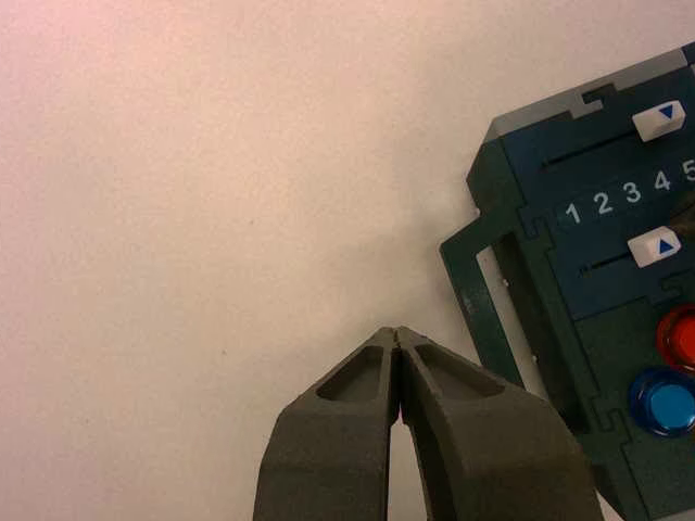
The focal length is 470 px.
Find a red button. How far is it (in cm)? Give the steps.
Location: (693, 337)
Endpoints: (693, 305), (693, 371)
Size in the image = 371 - 305 = 66 px
True size ≈ 3.1 cm
Depth = focal length × true size / size in the image = 470 × 3.1 / 66 = 22.1 cm
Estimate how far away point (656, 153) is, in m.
0.229
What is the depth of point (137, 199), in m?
0.346
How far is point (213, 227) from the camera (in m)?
0.339
